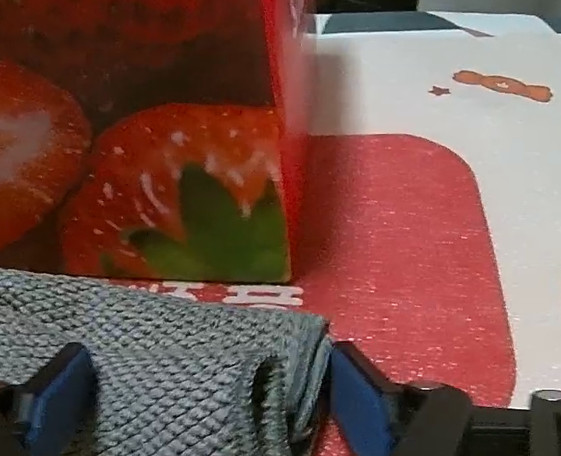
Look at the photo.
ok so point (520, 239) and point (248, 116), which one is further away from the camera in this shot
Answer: Point (520, 239).
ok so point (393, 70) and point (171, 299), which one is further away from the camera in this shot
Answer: Point (393, 70).
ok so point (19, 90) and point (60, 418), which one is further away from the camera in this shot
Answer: Point (19, 90).
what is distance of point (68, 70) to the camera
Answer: 156 mm.
